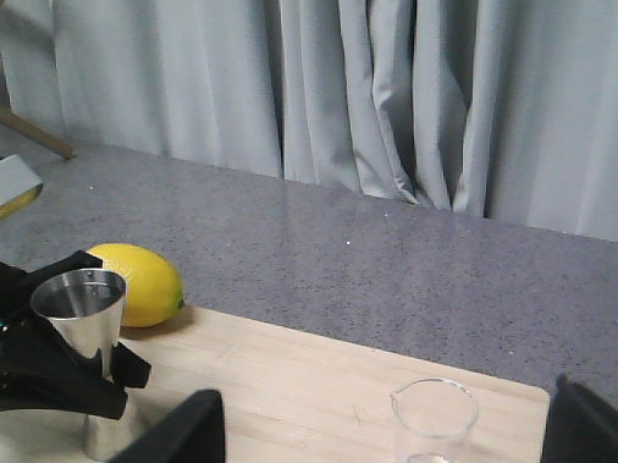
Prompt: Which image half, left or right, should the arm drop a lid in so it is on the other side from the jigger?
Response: right

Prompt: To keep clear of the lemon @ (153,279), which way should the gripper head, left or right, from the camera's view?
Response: right

